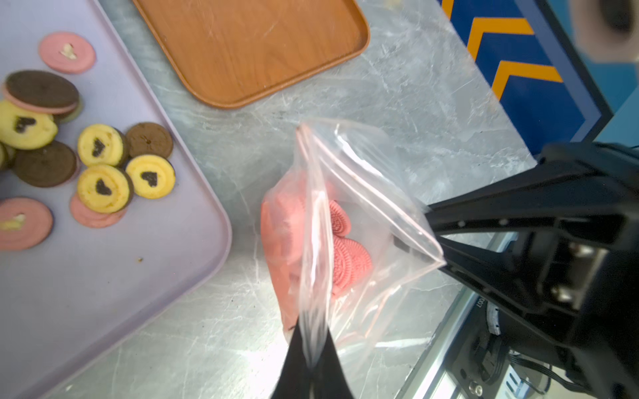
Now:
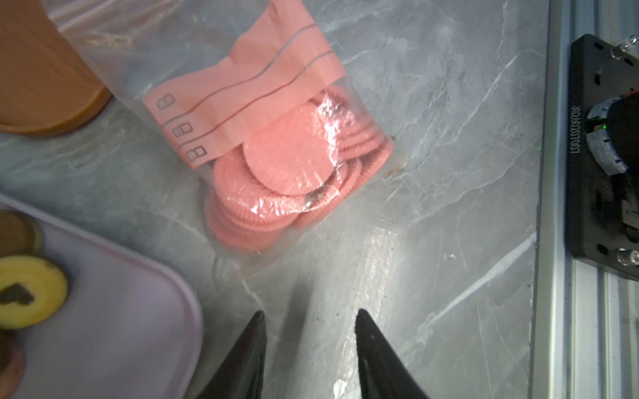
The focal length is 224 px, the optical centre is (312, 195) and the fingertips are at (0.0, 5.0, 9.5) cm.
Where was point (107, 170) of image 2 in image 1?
[220, 140]
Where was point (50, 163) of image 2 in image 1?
[194, 116]
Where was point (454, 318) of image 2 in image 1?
[358, 354]
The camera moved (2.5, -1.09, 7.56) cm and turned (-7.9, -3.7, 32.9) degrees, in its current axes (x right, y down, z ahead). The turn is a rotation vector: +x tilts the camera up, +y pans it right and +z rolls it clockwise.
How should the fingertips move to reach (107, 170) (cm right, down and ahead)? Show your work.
Same point in image 1: (220, 140)
Lens distortion: small
Corrected for the turn = (220, 140) rotated by (7.9, 3.7, -32.9) degrees = (210, 166)
Disparity in x = 210 - 107 = 103 px
Pixels from centre = 210 - 312 = -102 px
Depth = (focal length * move right - pixels from centre * move ahead) / disparity = (224 * 2.5 - (-102) * 7.56) / 103 = (560 - (-771.12)) / 103 = 1331.12 / 103 = 12.9 cm
Right of the camera = (x - centre x) * depth / focal length = (107 - 312) * 12.9 / 224 = -11.8 cm
Down from the camera = (y - centre y) * depth / focal length = (170 - 195) * 12.9 / 224 = -1.4 cm
Offset = (right, down, depth) - fingertips = (-11.8, -1.4, 12.9) - (0.0, 5.0, 9.5) = (-11.8, -6.4, 3.4) cm
Between the fingers? no
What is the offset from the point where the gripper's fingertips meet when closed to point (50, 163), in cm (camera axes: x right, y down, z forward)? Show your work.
Same point in image 1: (194, 116)
Lens distortion: small
Corrected for the turn = (194, 116) rotated by (7.9, 3.7, -32.9) degrees = (175, 160)
Disparity in x = 175 - 50 = 125 px
Pixels from centre = 175 - 312 = -137 px
Depth = (focal length * move right - pixels from centre * move ahead) / disparity = (224 * 2.5 - (-137) * 7.56) / 125 = (560 - (-1035.72)) / 125 = 1595.72 / 125 = 12.8 cm
Right of the camera = (x - centre x) * depth / focal length = (50 - 312) * 12.8 / 224 = -15.0 cm
Down from the camera = (y - centre y) * depth / focal length = (163 - 195) * 12.8 / 224 = -1.8 cm
Offset = (right, down, depth) - fingertips = (-15.0, -1.8, 12.8) - (0.0, 5.0, 9.5) = (-15.0, -6.8, 3.3) cm
Between the fingers? no
